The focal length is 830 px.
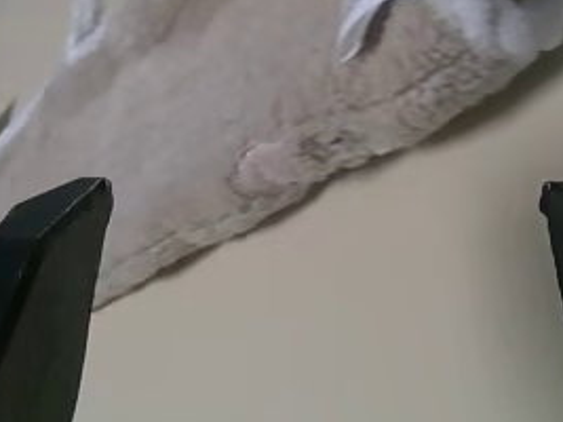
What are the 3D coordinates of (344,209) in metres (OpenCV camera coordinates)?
(0.017, -0.001, 0.221)

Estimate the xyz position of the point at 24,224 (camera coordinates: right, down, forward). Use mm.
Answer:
(-33, 2, 106)

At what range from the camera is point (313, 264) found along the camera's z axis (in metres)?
0.225

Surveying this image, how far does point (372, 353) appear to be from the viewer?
19.6 centimetres

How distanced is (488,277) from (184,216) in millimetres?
107

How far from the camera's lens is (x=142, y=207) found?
273mm

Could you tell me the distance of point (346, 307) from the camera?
0.685ft

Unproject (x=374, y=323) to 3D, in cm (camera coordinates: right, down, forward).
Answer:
(2.2, 2.6, 19.8)

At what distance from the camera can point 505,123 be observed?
0.181 meters

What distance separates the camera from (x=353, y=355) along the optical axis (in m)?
0.201

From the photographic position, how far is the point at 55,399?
0.102 meters

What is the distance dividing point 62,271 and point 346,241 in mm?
120

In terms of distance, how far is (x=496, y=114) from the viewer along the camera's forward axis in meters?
0.183

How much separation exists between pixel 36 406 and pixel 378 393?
0.109 meters

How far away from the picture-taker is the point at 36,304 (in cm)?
9.5
